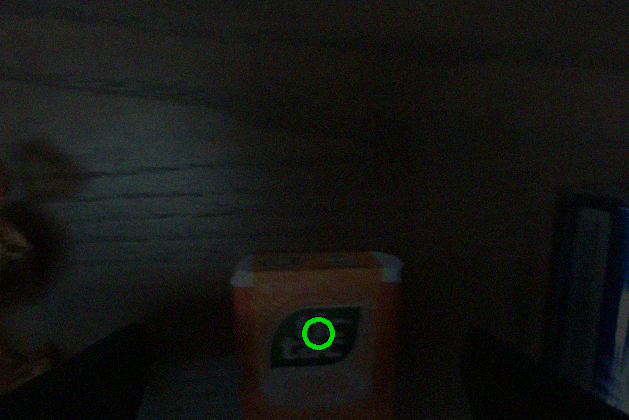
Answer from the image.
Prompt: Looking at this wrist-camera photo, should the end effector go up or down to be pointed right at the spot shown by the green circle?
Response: up

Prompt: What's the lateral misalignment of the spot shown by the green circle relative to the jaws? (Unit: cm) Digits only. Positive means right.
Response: 0.5

